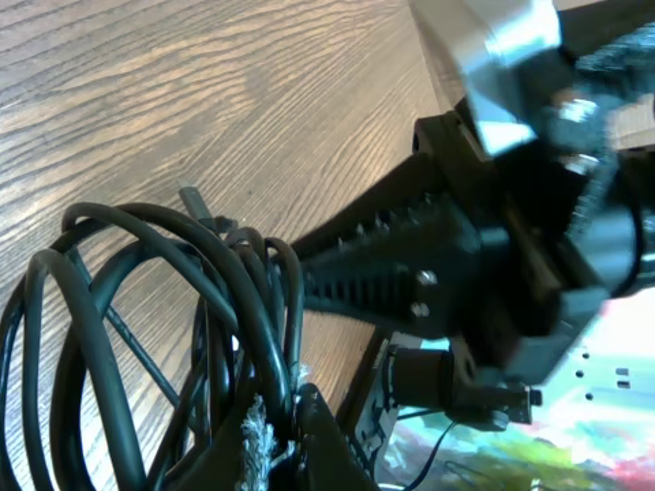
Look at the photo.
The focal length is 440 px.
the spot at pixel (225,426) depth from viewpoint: 71 mm
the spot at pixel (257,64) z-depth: 398 mm
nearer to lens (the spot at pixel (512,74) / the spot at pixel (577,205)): The spot at pixel (512,74)
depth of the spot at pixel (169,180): 300 mm
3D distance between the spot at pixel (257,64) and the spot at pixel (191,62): 83 mm
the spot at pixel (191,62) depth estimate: 329 mm
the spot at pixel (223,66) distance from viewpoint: 359 mm
